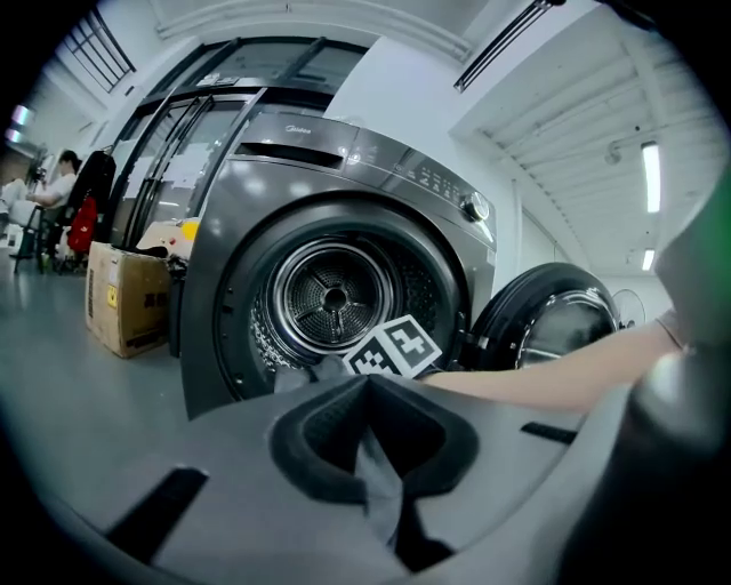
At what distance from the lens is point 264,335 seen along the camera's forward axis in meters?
0.607

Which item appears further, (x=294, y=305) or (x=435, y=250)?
(x=294, y=305)

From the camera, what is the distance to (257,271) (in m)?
0.234

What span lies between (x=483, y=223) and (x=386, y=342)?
1.212 feet

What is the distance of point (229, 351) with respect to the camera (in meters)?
0.227

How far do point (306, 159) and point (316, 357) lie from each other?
701mm

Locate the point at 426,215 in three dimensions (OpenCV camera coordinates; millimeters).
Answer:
(108, -135, 285)

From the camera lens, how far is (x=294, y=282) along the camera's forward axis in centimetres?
70.1

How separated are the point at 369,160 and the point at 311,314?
2.041 feet

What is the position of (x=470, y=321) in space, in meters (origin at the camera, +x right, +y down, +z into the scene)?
(0.228, 0.068, 0.341)

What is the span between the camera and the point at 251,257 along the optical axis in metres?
0.230

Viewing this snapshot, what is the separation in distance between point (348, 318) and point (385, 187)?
594 millimetres

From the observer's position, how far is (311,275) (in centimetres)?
71.7

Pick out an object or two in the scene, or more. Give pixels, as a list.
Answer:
- garment [377,481]

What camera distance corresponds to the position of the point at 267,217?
8.79 inches

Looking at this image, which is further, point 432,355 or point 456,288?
point 456,288

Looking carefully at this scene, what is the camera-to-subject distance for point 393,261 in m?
0.761

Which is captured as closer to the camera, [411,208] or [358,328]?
[411,208]
